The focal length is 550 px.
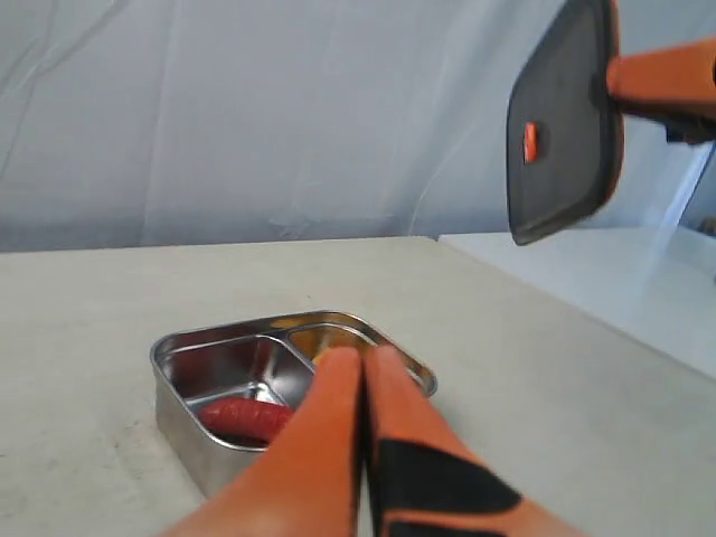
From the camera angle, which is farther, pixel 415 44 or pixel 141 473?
pixel 415 44

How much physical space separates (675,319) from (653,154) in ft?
2.530

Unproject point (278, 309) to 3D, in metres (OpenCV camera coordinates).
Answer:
(-0.097, 0.082, 0.682)

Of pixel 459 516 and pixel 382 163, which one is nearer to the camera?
pixel 459 516

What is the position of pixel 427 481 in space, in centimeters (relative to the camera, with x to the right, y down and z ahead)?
(0.9, 3.0, 6.9)

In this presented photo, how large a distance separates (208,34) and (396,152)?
0.406 metres

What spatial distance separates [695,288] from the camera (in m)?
1.296

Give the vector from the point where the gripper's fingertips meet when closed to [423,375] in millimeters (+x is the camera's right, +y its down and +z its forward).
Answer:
(60, 89, 387)

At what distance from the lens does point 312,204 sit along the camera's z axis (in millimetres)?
943

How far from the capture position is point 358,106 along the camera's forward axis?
902 millimetres

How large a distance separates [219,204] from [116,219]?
147 millimetres

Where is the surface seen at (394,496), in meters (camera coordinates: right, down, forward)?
(0.004, 0.030, 0.066)

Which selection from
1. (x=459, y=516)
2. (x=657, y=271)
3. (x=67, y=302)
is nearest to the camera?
(x=459, y=516)

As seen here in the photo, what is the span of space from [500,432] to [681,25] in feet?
3.896

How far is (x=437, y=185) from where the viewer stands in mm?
1115

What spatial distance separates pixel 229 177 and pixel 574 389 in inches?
21.77

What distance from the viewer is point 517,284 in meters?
1.033

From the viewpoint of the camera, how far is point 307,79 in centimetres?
82.4

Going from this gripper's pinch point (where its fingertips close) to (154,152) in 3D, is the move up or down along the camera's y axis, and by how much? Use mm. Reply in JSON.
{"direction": "up", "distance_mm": 153}

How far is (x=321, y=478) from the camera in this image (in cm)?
7.0

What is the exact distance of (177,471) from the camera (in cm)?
39.9

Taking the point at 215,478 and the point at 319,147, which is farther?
the point at 319,147

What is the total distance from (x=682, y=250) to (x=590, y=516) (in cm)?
148.6

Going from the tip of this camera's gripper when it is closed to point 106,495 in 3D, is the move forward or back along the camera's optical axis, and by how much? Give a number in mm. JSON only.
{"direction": "forward", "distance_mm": 245}

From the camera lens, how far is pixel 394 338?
69.1cm

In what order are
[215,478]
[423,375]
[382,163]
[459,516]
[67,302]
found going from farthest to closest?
[382,163], [67,302], [423,375], [215,478], [459,516]

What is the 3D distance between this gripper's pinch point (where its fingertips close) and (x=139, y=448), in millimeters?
353
